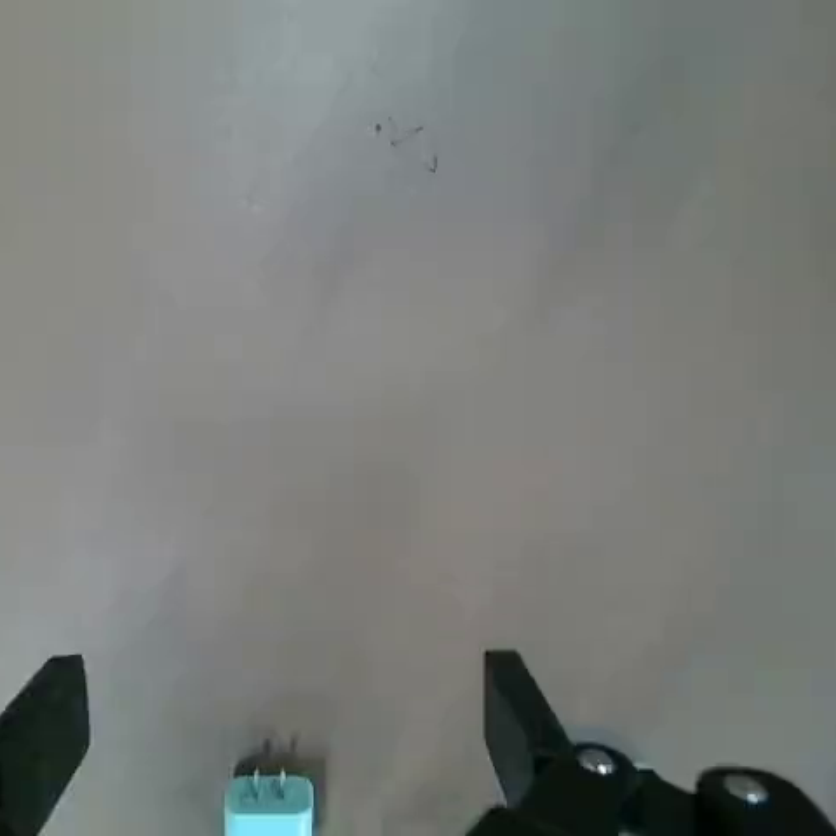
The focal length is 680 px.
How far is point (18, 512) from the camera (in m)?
0.308
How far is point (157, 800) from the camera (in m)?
0.339
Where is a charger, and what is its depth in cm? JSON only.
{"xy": [276, 802], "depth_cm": 32.2}
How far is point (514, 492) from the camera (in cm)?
32.0
